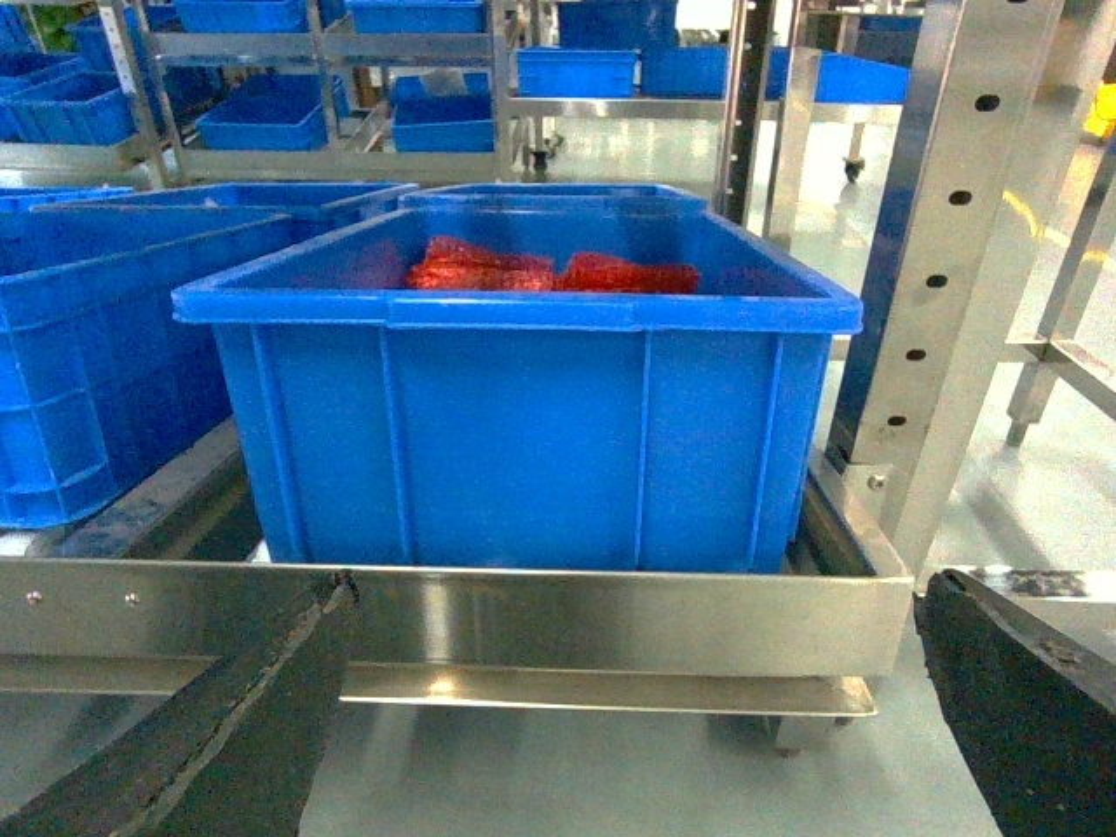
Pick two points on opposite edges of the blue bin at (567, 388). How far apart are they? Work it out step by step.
True size ≈ 31.5 cm
Endpoints: (229, 383), (820, 392)
Size in pixels = sqrt((820 - 229)^2 + (392 - 383)^2) = 591 px
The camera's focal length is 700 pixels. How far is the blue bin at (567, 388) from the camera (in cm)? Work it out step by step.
Distance = focal length * true size / size in pixels = 700 * 31.5 / 591 = 37.3 cm
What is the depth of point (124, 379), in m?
0.493
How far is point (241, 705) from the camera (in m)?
0.072
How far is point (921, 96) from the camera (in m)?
0.396
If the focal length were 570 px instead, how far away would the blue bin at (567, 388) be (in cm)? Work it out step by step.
Distance = focal length * true size / size in pixels = 570 * 31.5 / 591 = 30.4 cm
